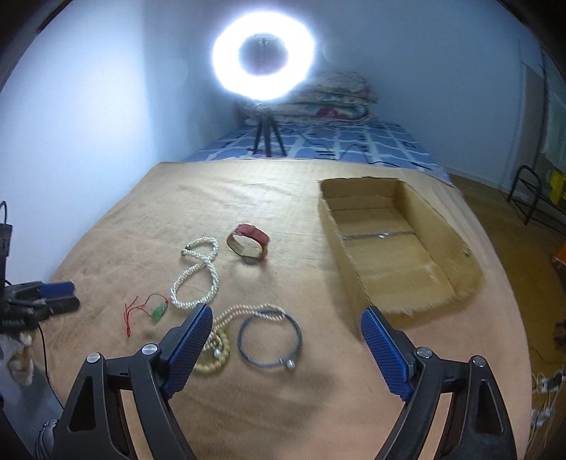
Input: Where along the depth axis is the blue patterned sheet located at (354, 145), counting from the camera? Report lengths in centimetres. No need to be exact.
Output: It's roughly 77 centimetres from the lens.
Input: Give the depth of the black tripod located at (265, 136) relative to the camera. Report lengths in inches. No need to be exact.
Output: 23 inches from the camera.
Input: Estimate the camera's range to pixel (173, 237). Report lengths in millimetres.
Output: The depth is 375 millimetres.
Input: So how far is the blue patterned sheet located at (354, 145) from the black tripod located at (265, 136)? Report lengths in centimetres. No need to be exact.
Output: Somewhere around 38 centimetres.
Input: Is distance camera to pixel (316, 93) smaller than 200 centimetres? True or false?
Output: True
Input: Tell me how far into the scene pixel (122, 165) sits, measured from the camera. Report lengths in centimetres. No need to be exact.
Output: It's 53 centimetres away.
